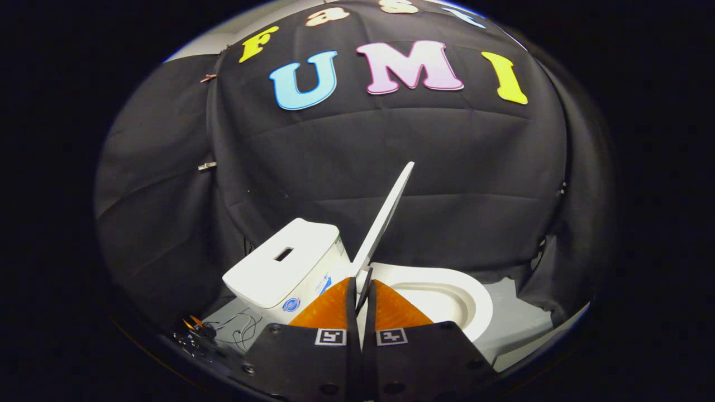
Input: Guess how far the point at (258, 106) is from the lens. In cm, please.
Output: 66.7 cm.
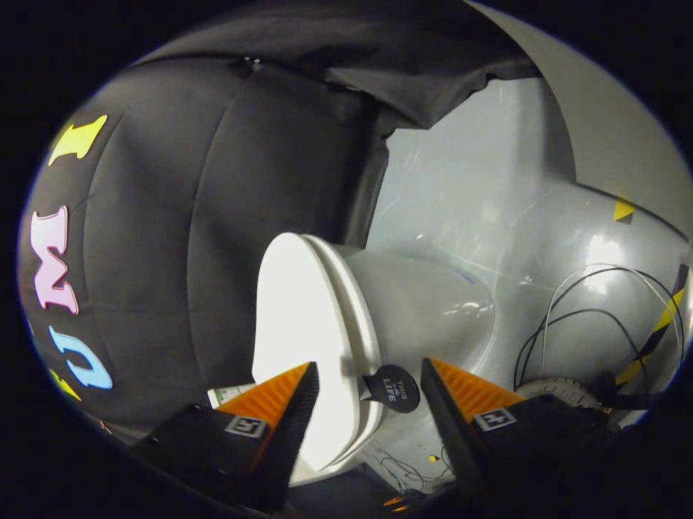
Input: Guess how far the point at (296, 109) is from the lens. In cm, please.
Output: 54.6 cm.
